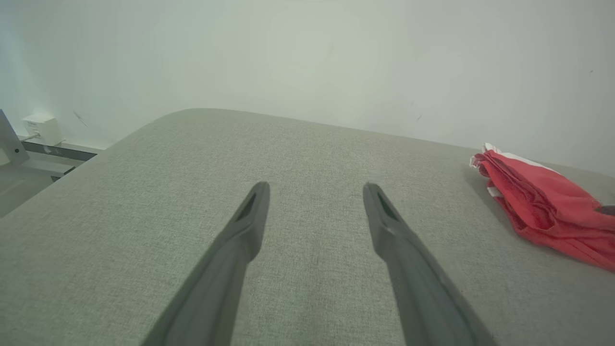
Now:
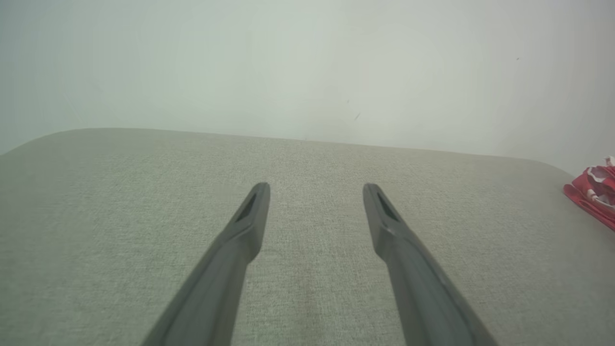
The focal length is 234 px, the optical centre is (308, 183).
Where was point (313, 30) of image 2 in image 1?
[391, 36]
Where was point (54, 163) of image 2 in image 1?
[198, 127]
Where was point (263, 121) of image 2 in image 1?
[335, 114]
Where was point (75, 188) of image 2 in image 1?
[220, 143]
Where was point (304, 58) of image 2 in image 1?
[380, 60]
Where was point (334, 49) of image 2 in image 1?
[409, 53]
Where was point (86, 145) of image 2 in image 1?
[215, 118]
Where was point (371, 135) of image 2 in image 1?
[434, 134]
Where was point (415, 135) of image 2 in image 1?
[479, 138]
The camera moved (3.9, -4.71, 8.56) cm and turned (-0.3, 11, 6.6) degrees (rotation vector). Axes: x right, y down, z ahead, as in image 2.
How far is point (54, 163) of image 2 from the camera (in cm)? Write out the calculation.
Match in image 1: (198, 127)
Lens distortion: too large to triangulate
Depth by eye: about 26.6 cm
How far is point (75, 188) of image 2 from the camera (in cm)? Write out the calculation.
Match in image 1: (220, 143)
Lens distortion: too large to triangulate
Depth by eye: about 23.0 cm
